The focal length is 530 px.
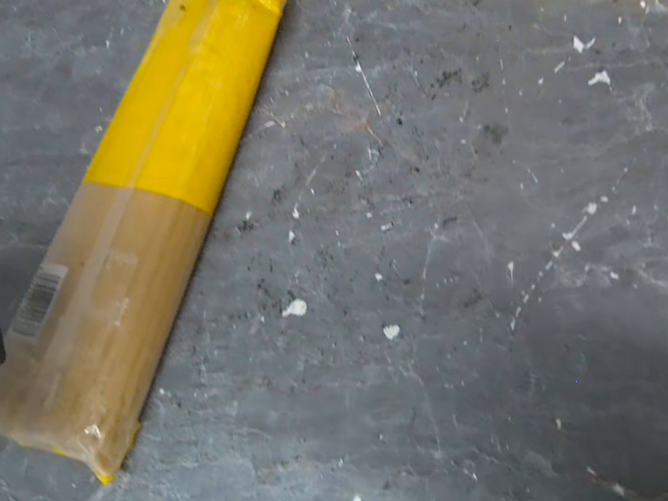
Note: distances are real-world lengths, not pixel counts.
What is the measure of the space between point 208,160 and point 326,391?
0.135 m

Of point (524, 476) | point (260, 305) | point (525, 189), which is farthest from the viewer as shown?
point (260, 305)

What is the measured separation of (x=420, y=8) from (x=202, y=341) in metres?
0.223

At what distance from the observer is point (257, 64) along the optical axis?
31.8 cm

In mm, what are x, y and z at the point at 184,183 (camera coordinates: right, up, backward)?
(-78, 34, -295)

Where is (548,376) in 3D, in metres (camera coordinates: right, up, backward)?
(0.096, -0.053, -0.226)

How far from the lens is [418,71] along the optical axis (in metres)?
0.302

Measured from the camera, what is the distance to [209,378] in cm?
27.8

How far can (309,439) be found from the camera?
25.1 cm

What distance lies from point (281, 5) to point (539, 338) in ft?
0.792

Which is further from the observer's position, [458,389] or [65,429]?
[65,429]

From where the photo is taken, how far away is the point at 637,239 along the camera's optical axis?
23.3 cm

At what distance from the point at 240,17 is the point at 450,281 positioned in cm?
19.6

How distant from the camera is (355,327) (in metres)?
0.263

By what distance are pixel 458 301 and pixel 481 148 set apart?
80 mm

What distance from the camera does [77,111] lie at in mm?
377

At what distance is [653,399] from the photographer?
0.210 m

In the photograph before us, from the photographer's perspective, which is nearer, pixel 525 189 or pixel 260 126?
pixel 525 189

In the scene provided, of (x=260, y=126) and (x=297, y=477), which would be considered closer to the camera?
(x=297, y=477)

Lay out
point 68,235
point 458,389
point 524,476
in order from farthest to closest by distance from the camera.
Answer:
point 68,235, point 458,389, point 524,476

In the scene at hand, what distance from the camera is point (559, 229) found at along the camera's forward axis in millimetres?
246

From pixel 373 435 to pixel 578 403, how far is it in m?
0.092

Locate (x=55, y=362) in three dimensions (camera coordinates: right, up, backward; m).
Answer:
(-0.133, -0.050, -0.276)
